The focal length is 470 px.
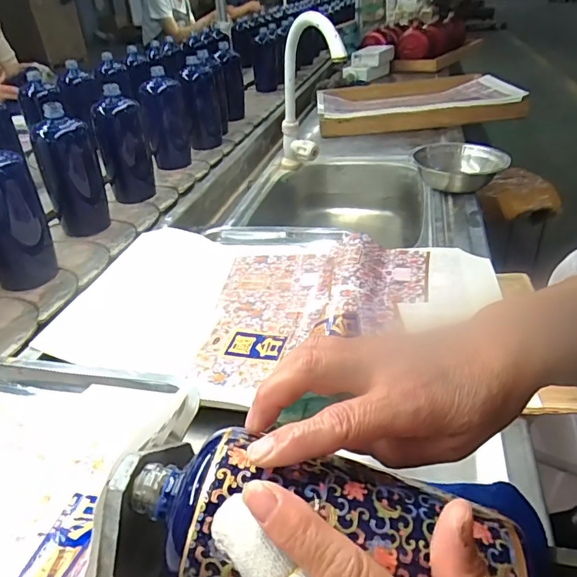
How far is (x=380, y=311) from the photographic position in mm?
534

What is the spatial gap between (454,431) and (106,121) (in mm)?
755

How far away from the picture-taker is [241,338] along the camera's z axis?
0.523 metres

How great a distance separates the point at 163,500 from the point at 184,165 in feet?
3.006

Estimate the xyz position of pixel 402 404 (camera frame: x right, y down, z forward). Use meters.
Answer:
(0.053, 0.054, 0.220)

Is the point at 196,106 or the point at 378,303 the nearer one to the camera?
the point at 378,303

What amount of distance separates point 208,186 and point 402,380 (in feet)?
2.262

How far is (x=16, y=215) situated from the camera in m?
0.601

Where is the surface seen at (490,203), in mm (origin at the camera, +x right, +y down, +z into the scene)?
(571, -240, 1320)

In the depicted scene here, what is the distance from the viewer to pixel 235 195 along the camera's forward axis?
1.014 m

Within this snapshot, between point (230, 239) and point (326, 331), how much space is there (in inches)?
10.80

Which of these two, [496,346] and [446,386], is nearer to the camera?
[446,386]

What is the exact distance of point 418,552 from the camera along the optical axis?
205 mm

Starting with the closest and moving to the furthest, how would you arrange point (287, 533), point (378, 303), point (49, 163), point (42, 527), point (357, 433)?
point (287, 533), point (357, 433), point (42, 527), point (378, 303), point (49, 163)

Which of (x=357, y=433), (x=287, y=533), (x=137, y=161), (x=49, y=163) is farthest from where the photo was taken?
(x=137, y=161)

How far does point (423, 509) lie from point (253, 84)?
5.637 feet

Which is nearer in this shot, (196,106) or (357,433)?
(357,433)

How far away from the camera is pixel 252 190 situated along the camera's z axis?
2.986 feet

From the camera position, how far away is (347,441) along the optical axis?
21.5cm

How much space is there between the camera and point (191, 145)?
110.5 centimetres

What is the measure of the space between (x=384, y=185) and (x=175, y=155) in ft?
1.522

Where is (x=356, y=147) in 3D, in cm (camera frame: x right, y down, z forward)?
(15.7, -32.5, 107.7)

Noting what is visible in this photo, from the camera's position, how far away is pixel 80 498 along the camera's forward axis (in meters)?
0.327
